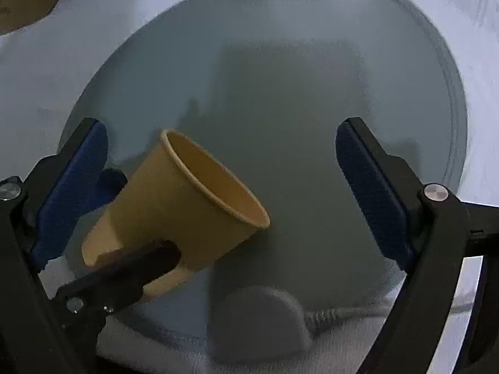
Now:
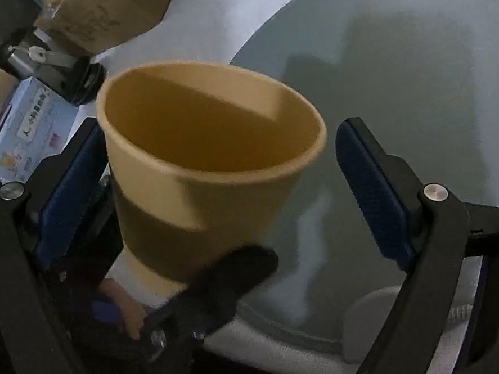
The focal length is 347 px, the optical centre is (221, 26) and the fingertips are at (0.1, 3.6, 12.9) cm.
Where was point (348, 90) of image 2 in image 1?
[229, 94]
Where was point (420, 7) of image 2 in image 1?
[304, 22]
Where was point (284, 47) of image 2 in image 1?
[163, 49]
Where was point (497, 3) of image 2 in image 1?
[380, 25]
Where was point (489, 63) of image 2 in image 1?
[370, 80]
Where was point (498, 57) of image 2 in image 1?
[379, 74]
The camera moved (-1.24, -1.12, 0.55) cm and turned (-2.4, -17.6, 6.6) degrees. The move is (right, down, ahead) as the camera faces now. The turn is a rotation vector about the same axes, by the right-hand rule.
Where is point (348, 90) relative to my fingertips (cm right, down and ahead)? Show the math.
Same point in image 1: (229, 94)
Lens distortion: too large to triangulate
Depth by eye ~ 22.6 cm
Right of the camera ~ 8.8 cm
Down from the camera ~ 4.4 cm
Offset = (right, down, depth) - fingertips = (8.8, 4.4, 22.6) - (0.1, 3.6, 12.9) = (8.7, 0.8, 9.7) cm
Between the fingers? no
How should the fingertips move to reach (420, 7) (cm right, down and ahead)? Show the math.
Same point in image 1: (304, 22)
Lens distortion: too large to triangulate
Depth by eye ~ 23.0 cm
Right of the camera ~ 15.0 cm
Down from the camera ~ -1.5 cm
Offset = (right, down, depth) - fingertips = (15.0, -1.5, 23.0) - (0.1, 3.6, 12.9) = (14.9, -5.1, 10.1) cm
Between the fingers? no
